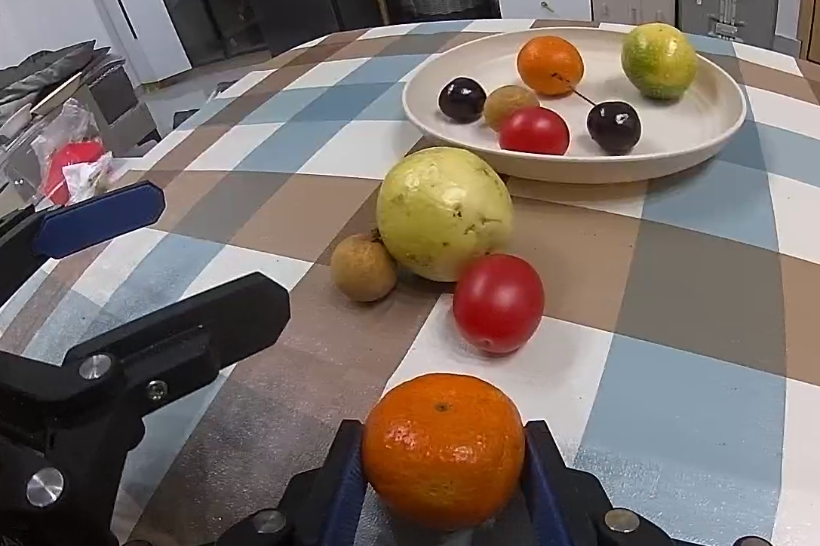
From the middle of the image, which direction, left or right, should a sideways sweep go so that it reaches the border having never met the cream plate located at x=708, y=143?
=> left
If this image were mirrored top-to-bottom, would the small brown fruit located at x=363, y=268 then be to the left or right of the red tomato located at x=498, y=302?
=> left
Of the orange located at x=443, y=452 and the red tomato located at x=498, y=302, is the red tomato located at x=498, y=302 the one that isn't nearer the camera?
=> yes
